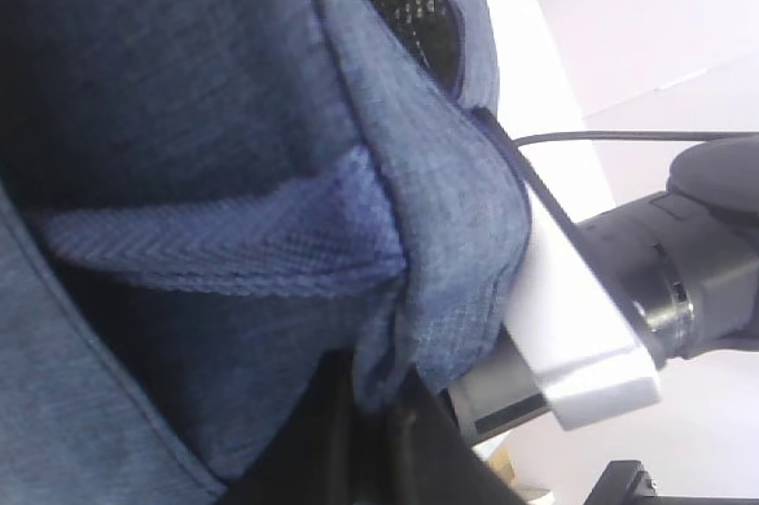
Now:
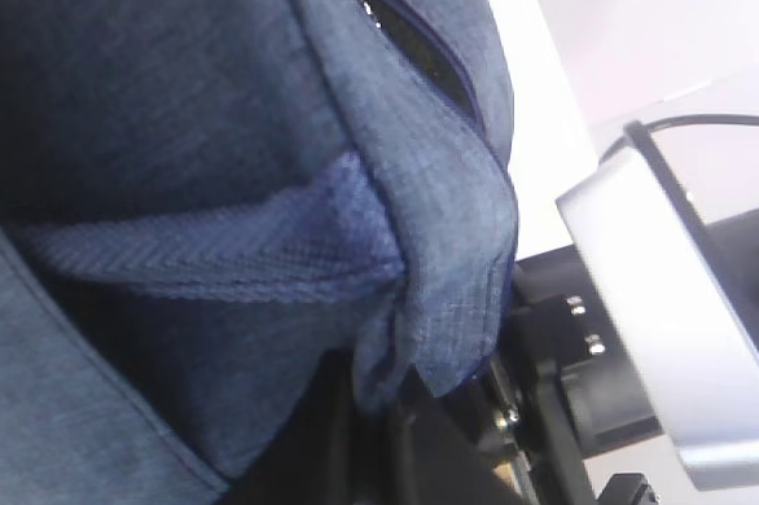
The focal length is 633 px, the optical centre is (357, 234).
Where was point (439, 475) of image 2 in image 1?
on the gripper
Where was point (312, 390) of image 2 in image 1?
on the gripper
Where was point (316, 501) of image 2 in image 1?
on the gripper
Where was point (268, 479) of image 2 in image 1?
on the gripper
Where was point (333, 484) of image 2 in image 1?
on the gripper
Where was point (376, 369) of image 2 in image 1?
on the gripper
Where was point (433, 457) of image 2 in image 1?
on the gripper
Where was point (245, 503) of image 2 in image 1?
on the gripper
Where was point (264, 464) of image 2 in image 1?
on the gripper
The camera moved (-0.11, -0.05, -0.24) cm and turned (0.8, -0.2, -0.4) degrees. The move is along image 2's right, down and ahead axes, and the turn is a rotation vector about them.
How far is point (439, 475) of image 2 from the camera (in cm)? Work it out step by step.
In image 1: it moves with the camera, so can't triangulate
Depth by eye: about 7.8 cm
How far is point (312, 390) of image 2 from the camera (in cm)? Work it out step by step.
In image 1: it moves with the camera, so can't triangulate
Depth by eye: about 10.2 cm
